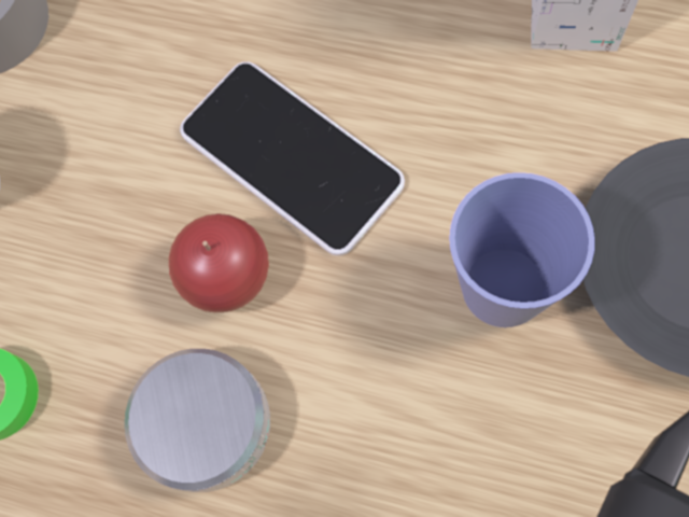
Could you check if the point at (99, 273) is closer to the camera than 100 cm? (Y/N) Y
At what distance from the camera does the phone near (293, 157) appear? Looks like 60 cm.
what depth is the point at (537, 350) at Roughly 55 cm.
What depth would a depth sensor at the camera report for the point at (292, 339)? It's about 56 cm away.
